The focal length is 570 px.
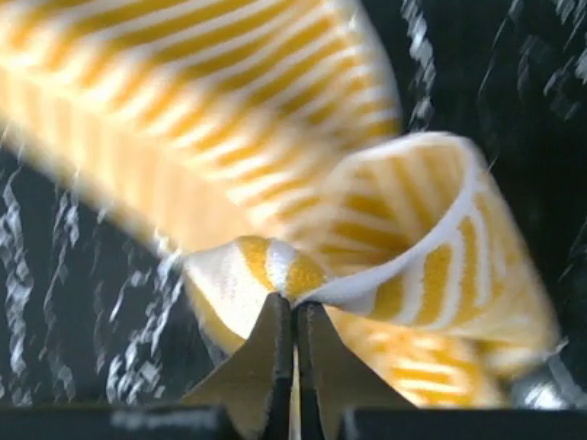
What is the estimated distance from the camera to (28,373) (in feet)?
1.569

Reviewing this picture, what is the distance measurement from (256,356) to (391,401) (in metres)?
0.028

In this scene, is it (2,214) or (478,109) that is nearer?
(478,109)

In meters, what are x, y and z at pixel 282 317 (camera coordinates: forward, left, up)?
(0.126, 0.002, -0.022)

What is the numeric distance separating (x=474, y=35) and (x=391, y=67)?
50 millimetres

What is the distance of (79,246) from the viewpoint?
0.451 metres

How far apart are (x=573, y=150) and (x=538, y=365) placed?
120mm

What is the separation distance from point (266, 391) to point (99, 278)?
387 millimetres

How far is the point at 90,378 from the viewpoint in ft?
1.472

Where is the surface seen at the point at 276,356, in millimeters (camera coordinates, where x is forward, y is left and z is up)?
(100, 3, -24)

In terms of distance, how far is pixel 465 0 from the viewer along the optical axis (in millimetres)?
326

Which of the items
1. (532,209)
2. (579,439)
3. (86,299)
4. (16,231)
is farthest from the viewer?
(16,231)

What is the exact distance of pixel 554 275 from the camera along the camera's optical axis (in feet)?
1.011

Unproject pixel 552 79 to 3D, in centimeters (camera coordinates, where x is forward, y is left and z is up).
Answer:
(30.7, -14.1, 7.6)

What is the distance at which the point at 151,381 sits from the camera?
0.424m

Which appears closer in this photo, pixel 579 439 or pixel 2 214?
pixel 579 439

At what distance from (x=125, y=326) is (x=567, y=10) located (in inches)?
14.19

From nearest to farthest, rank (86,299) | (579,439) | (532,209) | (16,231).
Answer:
1. (579,439)
2. (532,209)
3. (86,299)
4. (16,231)

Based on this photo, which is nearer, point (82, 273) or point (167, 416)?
point (167, 416)

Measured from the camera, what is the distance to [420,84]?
337 mm

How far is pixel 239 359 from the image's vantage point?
0.100 m

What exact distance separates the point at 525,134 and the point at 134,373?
321 millimetres

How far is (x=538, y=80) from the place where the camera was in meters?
0.310
